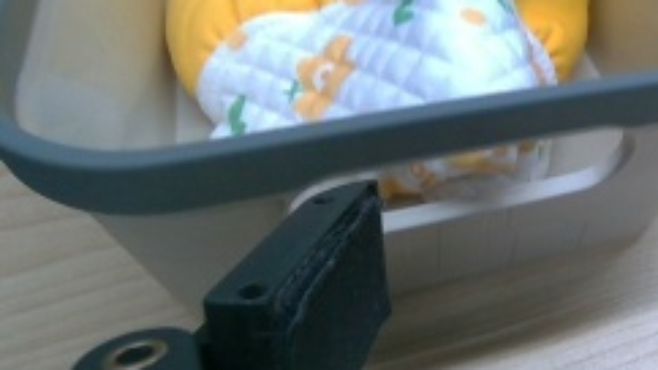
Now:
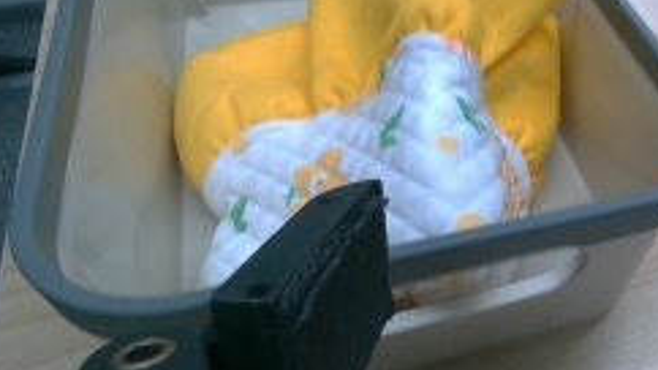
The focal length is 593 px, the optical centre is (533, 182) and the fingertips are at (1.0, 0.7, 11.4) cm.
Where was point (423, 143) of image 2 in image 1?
[444, 15]
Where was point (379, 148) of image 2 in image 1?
[393, 27]
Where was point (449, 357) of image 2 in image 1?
[469, 273]
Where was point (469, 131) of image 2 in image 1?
[496, 8]
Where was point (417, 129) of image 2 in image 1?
[437, 0]
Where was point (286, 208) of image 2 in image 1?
[289, 105]
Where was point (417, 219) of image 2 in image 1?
[437, 93]
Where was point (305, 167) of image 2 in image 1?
[310, 59]
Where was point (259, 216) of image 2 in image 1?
[258, 115]
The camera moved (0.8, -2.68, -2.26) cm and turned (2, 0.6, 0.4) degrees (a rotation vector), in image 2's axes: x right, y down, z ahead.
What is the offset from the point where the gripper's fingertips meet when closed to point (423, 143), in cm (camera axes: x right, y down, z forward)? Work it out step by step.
Match in image 1: (444, 15)
Lens distortion: small
With the camera's turn undone = (444, 15) rotated by (-2, -0.6, -0.4) degrees = (437, 38)
Shift in y = 38 - 143 = -105 px
Pixels from centre = 38 - 182 = -144 px
Depth = (focal length * move down - pixels from centre * move ahead) / shift = (593 * (-2.68) - (-144) * (-2.26)) / (-105) = (-1589.24 - 325.44) / (-105) = -1914.68 / (-105) = 18.2 cm
Right of the camera = (x - centre x) * depth / focal length = (423 - 533) * 18.2 / 593 = -3.4 cm
Down from the camera = (y - centre y) * depth / focal length = (143 - 182) * 18.2 / 593 = -1.2 cm
Offset = (right, down, depth) - fingertips = (-3.4, -1.2, 18.2) - (1.0, 0.7, 11.4) = (-4.4, -1.9, 6.8) cm
Between the fingers? no
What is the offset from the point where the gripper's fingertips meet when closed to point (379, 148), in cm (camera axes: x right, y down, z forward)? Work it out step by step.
Match in image 1: (393, 27)
Lens distortion: small
With the camera's turn undone = (393, 27) rotated by (-2, -0.6, -0.4) degrees = (387, 50)
Shift in y = 50 - 148 = -98 px
Pixels from centre = 50 - 182 = -132 px
Depth = (focal length * move down - pixels from centre * move ahead) / shift = (593 * (-2.68) - (-132) * (-2.26)) / (-98) = (-1589.24 - 298.32) / (-98) = -1887.56 / (-98) = 19.3 cm
Right of the camera = (x - centre x) * depth / focal length = (379 - 533) * 19.3 / 593 = -5.0 cm
Down from the camera = (y - centre y) * depth / focal length = (148 - 182) * 19.3 / 593 = -1.1 cm
Offset = (right, down, depth) - fingertips = (-5.0, -1.1, 19.3) - (1.0, 0.7, 11.4) = (-6.0, -1.8, 7.9) cm
Between the fingers? no
